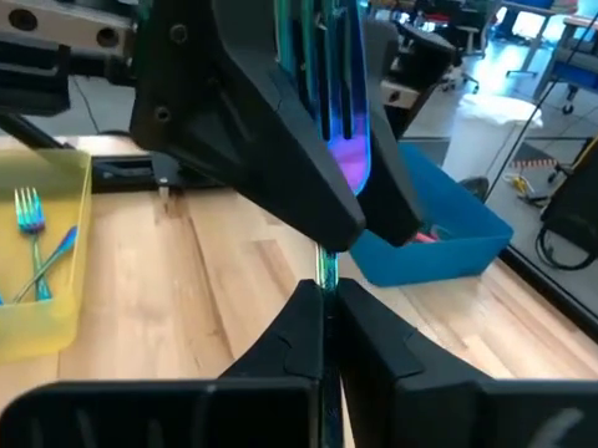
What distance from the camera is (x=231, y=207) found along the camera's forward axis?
551 mm

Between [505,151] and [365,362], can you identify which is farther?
[505,151]

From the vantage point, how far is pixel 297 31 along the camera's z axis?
0.356ft

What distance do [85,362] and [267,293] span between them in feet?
0.584

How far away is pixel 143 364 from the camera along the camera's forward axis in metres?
0.333

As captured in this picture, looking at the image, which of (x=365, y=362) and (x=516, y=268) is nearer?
(x=365, y=362)

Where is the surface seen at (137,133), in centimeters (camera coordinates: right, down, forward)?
(-5.1, -2.8, 12.7)

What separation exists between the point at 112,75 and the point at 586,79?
4.365 m

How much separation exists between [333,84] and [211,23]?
3.6 centimetres

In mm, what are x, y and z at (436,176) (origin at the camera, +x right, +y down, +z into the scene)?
(206, -72, 606)

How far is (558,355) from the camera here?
1.375 feet

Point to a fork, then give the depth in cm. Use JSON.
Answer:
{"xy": [336, 86], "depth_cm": 11.0}

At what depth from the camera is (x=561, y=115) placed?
4.181 meters

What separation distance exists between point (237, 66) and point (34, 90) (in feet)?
0.236

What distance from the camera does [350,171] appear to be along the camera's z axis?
11.2cm

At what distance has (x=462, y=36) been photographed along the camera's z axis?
15.009 ft

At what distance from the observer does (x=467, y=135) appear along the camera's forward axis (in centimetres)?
232.2

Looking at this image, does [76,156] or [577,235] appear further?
[577,235]
